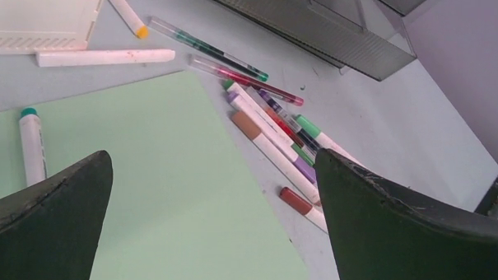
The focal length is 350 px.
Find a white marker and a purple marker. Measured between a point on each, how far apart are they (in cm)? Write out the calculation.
White marker: at (74, 58), depth ≈ 28.4 cm
Purple marker: at (236, 101), depth ≈ 34.9 cm
Gap across the image ≈ 13.8 cm
Depth gap = 34.9 - 28.4 = 6.5 cm
Total distance = sqrt(gap across the image^2 + depth gap^2) = sqrt(13.8^2 + 6.5^2) = 15.3 cm
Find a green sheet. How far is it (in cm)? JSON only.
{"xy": [197, 253], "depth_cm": 26.2}
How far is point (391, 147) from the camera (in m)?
0.467
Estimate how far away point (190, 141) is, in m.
0.309
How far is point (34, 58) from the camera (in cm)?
27.6
